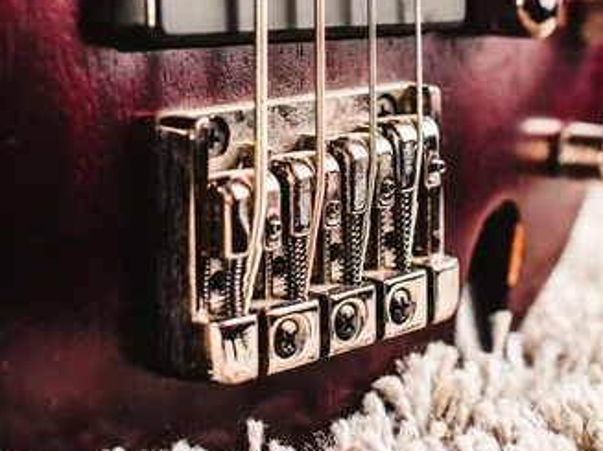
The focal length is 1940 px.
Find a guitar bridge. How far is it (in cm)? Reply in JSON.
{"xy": [349, 251], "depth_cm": 44.6}
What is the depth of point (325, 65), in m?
0.455
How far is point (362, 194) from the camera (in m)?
0.446
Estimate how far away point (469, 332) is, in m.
0.510
